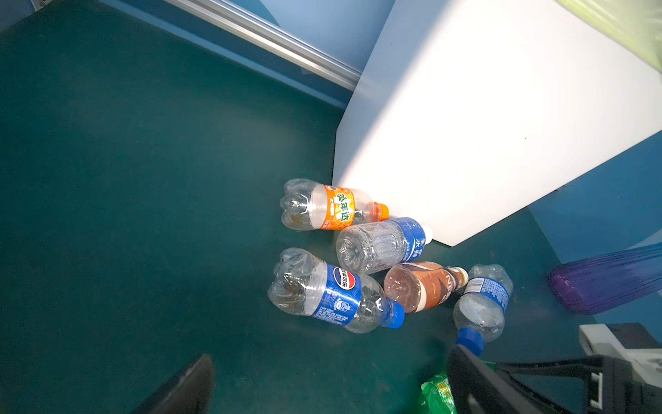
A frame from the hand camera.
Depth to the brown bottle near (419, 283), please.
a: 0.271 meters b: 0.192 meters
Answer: a: 0.271 meters
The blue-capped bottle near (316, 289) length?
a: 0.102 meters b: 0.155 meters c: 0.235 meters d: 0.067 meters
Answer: b: 0.155 meters
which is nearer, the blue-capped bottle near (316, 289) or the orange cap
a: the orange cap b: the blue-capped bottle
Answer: b: the blue-capped bottle
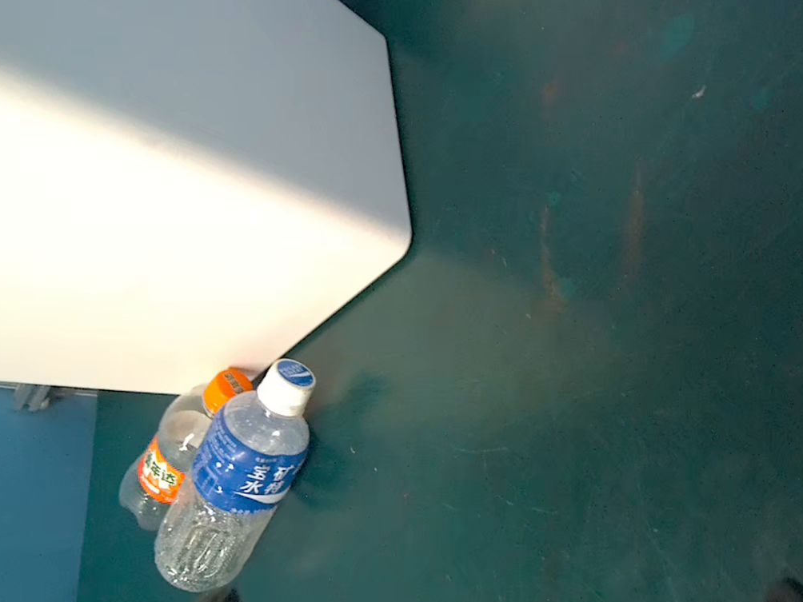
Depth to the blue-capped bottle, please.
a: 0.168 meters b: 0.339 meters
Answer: b: 0.339 meters
